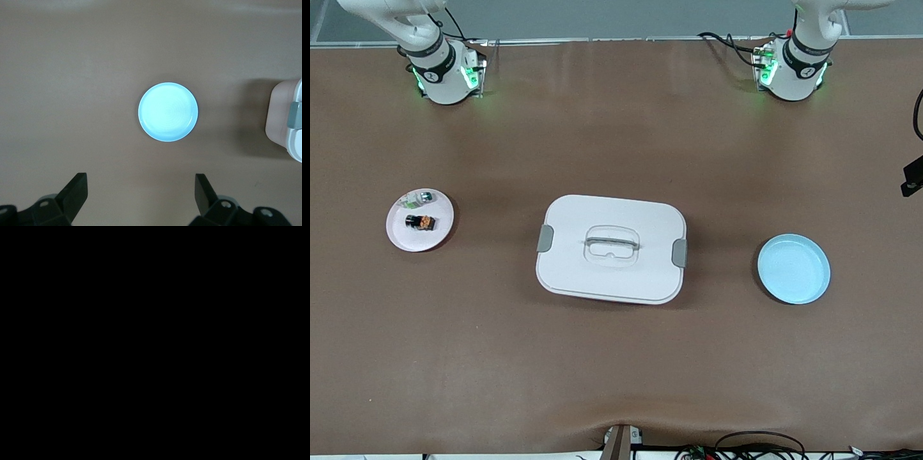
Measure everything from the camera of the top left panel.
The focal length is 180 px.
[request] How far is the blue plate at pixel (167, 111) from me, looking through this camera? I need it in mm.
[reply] 581 mm
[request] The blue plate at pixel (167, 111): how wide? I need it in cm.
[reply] 18.7 cm
